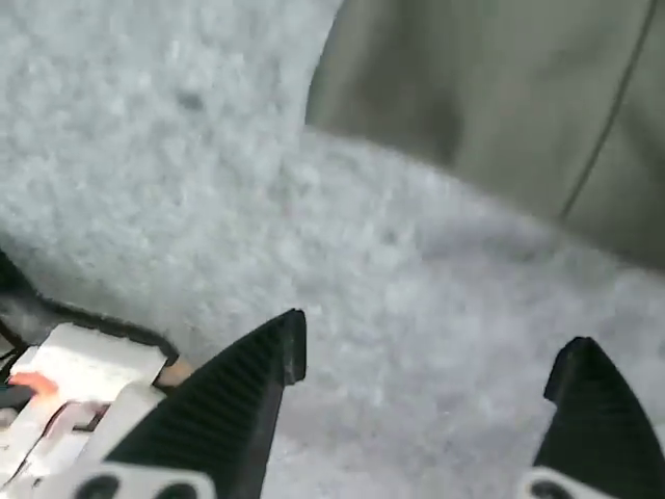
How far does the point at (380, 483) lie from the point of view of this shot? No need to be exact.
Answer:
Around 28 cm.
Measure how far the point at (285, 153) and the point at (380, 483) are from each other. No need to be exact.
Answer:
Around 21 cm.
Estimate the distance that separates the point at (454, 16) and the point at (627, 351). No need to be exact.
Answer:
Around 14 cm.
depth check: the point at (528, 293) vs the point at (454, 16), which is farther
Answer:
The point at (528, 293).
